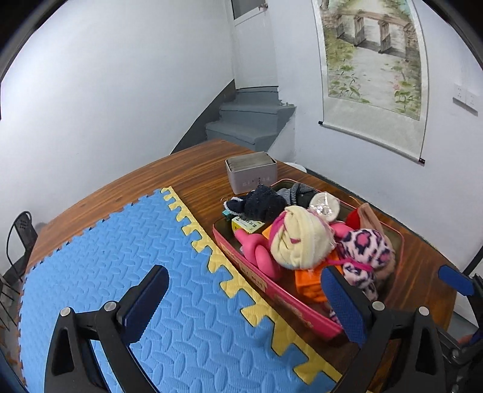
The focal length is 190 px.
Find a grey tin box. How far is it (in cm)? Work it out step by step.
Position in the image: (252, 176)
Opposite edges: (228, 177), (277, 165)
Size in the image = √((277 − 228)² + (177 − 165)²) = 50 px
True size ≈ 11.4 cm
Distance = focal length × true size ÷ size in the image = 190 × 11.4 ÷ 50 = 43.3 cm
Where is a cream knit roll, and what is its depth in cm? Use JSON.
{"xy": [298, 241], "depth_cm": 17.0}
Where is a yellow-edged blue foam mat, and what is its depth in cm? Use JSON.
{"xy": [126, 257], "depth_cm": 27.6}
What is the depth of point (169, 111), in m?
1.586
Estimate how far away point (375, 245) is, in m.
0.151
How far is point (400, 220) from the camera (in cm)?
91.6
